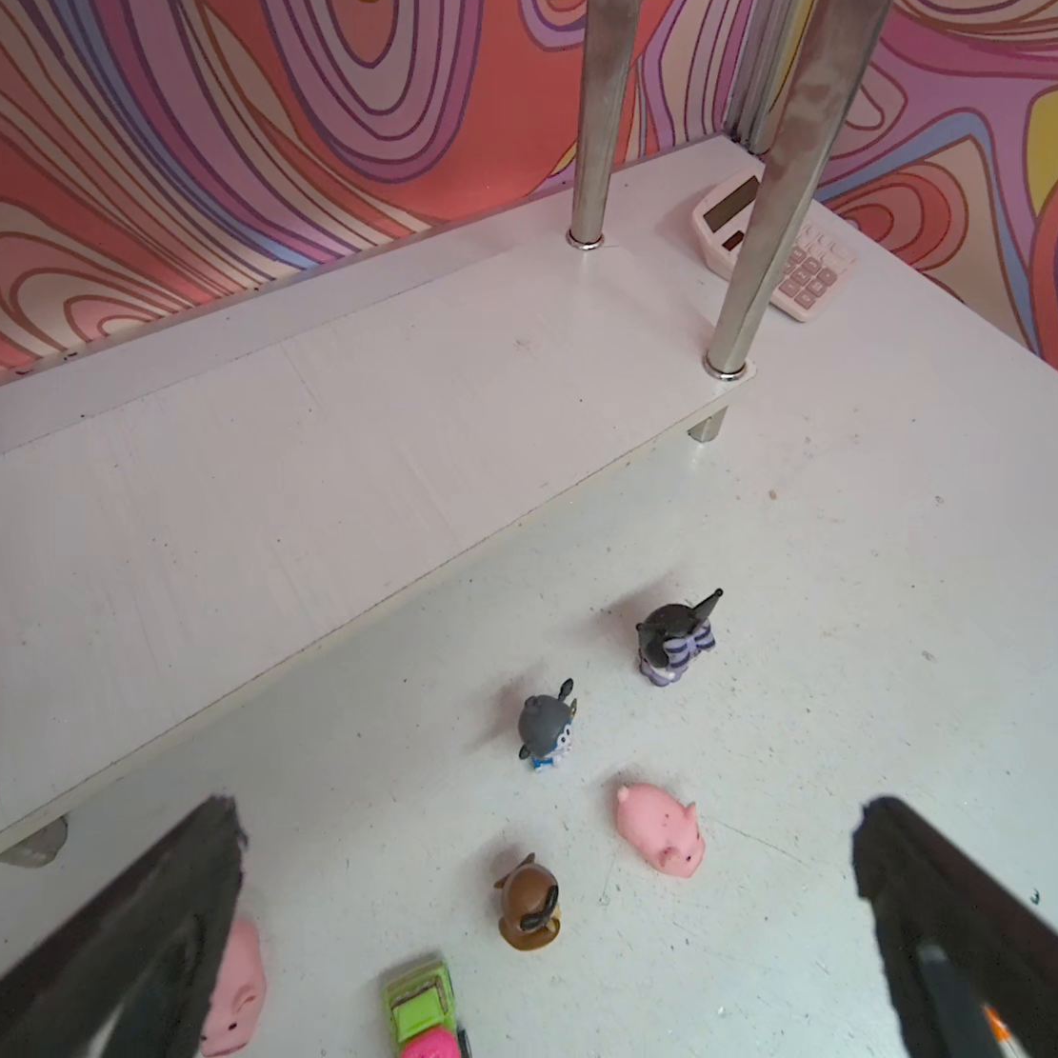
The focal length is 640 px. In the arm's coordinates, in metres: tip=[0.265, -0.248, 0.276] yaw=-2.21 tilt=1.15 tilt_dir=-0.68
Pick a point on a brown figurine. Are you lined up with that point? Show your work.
Brown figurine: at (527, 902)
Where the gripper would land if it went straight down: (497, 969)
Offset right in the image ≈ 0.011 m
Offset up in the image ≈ 0.020 m
Image right, in the arm's axes = (cos(yaw), sin(yaw)) = (cos(-2.21), sin(-2.21)) = (-0.597, -0.803)
Image up, in the arm's axes = (-sin(yaw), cos(yaw)) = (0.803, -0.597)
Move = offset right × image right + offset up × image up = 0.011 × (-0.597, -0.803) + 0.020 × (0.803, -0.597) = (0.009, -0.021) m
Target = tip + move = (0.265, -0.248) + (0.009, -0.021) = (0.274, -0.269) m
Length of the move = √(0.009² + (-0.021)²) = 0.023 m
Lined up (within 0.02 m)? 0.023 ≥ 0.02, so no
